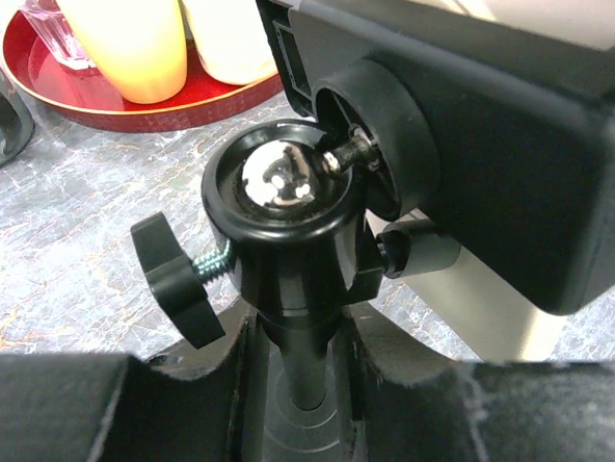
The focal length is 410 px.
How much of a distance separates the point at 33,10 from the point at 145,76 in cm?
11.7

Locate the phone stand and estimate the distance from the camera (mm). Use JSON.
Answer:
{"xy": [283, 241], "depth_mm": 68}

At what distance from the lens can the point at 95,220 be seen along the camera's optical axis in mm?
277

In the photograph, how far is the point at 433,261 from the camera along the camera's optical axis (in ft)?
0.321

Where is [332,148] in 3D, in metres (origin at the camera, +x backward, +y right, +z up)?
(-0.076, 0.005, 0.015)

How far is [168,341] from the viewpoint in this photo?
228 mm

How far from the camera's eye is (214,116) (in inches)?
12.63

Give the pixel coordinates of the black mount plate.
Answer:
(510, 157)

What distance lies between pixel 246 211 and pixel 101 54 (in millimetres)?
287

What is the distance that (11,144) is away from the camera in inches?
11.01

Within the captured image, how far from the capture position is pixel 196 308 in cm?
7.1

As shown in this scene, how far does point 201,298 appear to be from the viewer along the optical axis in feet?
0.232

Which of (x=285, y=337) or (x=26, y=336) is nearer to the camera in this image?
(x=285, y=337)

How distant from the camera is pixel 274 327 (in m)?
0.099

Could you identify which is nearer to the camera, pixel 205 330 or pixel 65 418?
pixel 65 418

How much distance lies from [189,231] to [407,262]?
20.2 centimetres

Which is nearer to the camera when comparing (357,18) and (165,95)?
(357,18)

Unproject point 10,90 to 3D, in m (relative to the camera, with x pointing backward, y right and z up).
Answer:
(-0.299, -0.220, 0.104)

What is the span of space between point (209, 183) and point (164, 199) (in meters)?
0.228

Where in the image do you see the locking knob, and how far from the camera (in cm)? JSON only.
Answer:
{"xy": [179, 282], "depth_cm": 6.8}
